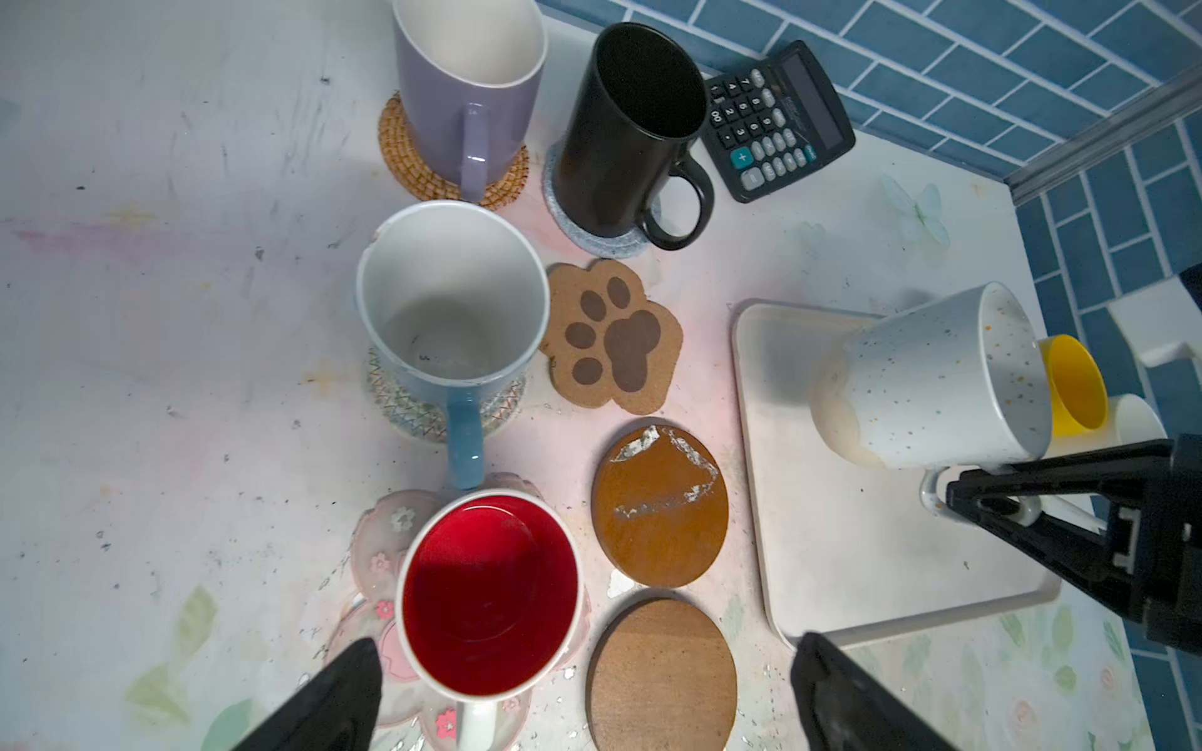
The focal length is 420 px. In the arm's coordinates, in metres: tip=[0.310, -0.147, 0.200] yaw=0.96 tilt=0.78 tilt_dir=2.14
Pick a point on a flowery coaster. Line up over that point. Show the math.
Flowery coaster: at (384, 559)
Where the gripper would land: (477, 569)
Error right in the image ≈ -0.053 m
Error up in the image ≈ 0.007 m
Image right, in the arm's axes = (cos(yaw), sin(yaw)) = (cos(0.96), sin(0.96)) = (0.574, 0.819)
Image up, in the arm's axes = (-sin(yaw), cos(yaw)) = (-0.819, 0.574)
Move = error right · image right + error up · image up = -0.053 · (0.574, 0.819) + 0.007 · (-0.819, 0.574) = (-0.036, -0.039) m
Goal = tip + move = (0.310, -0.147) + (-0.036, -0.039) = (0.274, -0.186) m
Distance to move = √((-0.036)² + (-0.039)²) = 0.053 m
Lined up before moving (within 0.02 m)? 0.053 ≥ 0.02, so no
